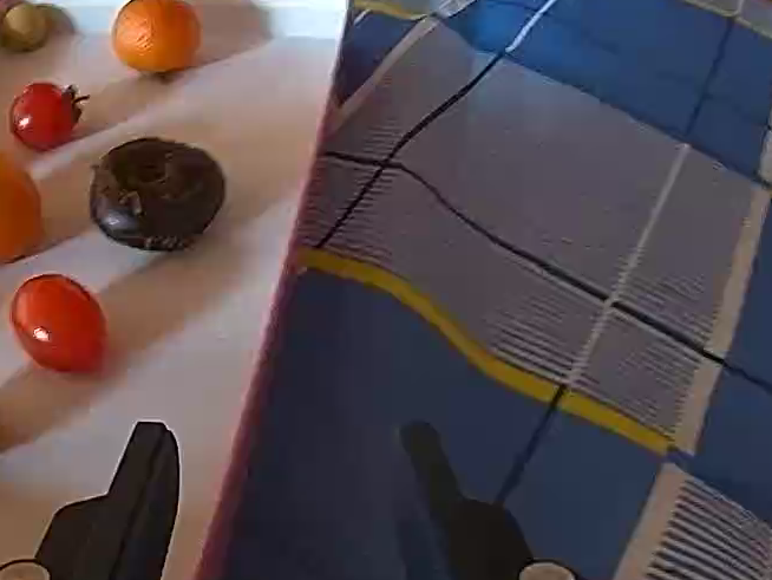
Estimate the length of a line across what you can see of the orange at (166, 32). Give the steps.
Actual size ≈ 3.9 cm
Opposite edges: (112, 32), (200, 32)
Apparent size = 200 - 112 = 88 px
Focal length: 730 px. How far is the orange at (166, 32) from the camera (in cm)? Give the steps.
Depth = focal length × actual size / apparent size = 730 × 3.9 / 88 = 32.4 cm
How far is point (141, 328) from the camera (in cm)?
22.1
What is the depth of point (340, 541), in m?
0.172
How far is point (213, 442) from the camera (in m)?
0.192
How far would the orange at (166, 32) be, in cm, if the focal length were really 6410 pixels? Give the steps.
Depth = focal length × actual size / apparent size = 6410 × 3.9 / 88 = 284.1 cm
